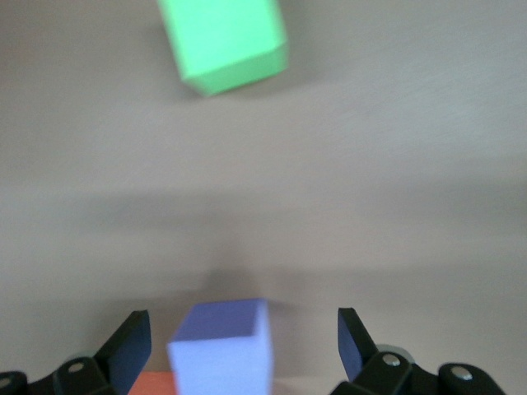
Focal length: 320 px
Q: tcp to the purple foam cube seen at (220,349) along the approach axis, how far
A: around 3.8 cm
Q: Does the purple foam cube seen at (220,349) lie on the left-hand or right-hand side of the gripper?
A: left
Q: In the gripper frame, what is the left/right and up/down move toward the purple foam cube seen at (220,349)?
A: left: 1.8 cm, down: 4.3 cm
